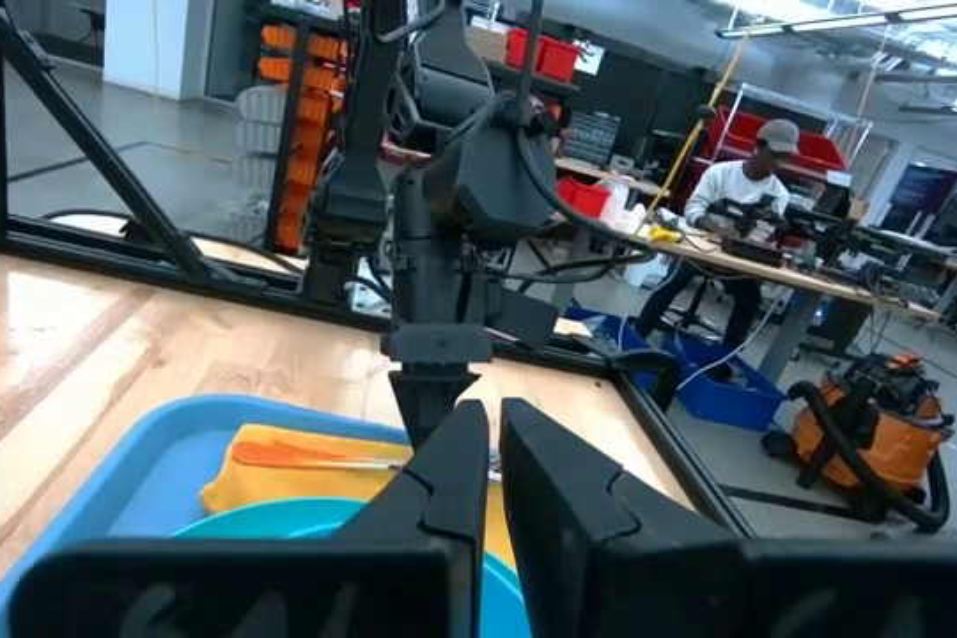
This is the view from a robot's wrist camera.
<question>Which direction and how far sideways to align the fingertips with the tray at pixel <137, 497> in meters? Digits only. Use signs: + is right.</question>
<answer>-0.199</answer>
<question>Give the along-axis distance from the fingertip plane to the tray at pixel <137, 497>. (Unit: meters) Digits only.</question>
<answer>0.202</answer>
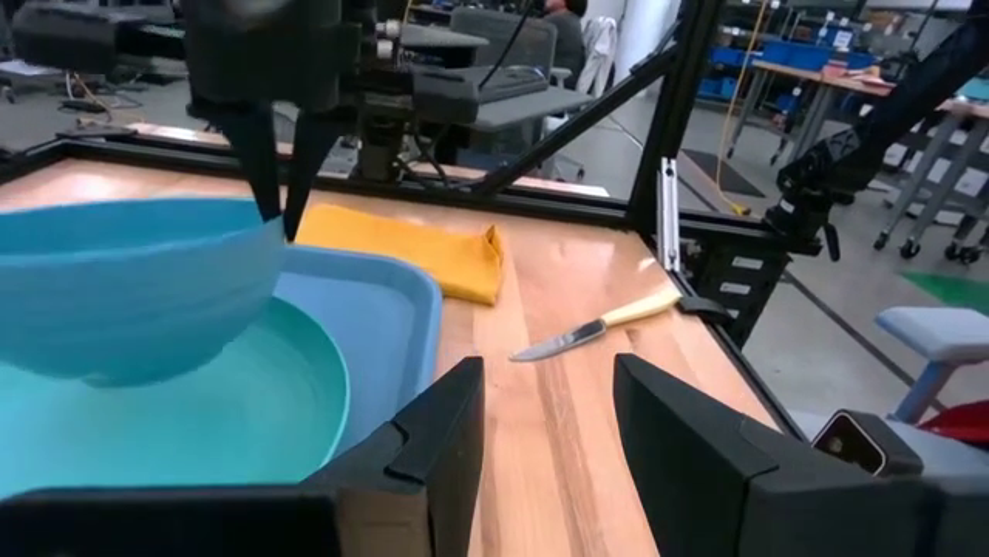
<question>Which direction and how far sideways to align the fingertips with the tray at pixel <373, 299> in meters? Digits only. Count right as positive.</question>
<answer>-0.120</answer>
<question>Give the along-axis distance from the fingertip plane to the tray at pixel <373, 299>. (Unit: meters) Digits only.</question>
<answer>0.307</answer>
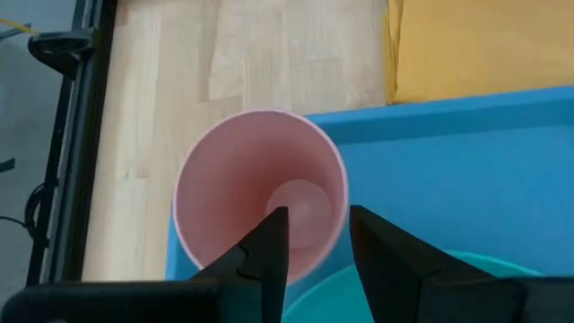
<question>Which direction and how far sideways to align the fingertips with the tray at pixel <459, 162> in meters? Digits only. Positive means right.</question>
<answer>+0.111</answer>
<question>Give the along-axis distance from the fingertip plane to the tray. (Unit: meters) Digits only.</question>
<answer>0.098</answer>
